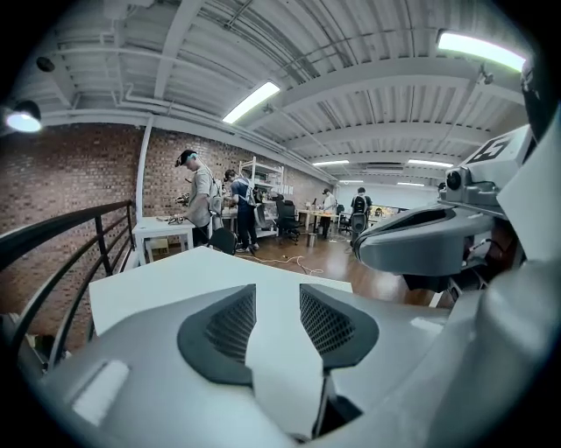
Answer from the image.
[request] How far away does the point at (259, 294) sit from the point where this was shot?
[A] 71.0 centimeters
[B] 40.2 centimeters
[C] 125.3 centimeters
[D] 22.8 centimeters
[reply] [B]
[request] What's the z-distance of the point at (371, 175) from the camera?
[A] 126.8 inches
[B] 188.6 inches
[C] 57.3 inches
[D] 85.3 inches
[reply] [B]
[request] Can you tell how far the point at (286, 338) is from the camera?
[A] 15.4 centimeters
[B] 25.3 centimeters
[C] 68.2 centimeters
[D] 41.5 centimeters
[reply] [B]
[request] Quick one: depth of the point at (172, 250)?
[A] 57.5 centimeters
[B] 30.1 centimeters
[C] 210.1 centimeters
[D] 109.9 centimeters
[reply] [C]
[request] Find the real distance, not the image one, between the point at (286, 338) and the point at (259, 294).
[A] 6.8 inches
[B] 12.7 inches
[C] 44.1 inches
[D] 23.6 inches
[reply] [A]
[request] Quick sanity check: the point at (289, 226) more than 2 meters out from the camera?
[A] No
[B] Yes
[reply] [B]
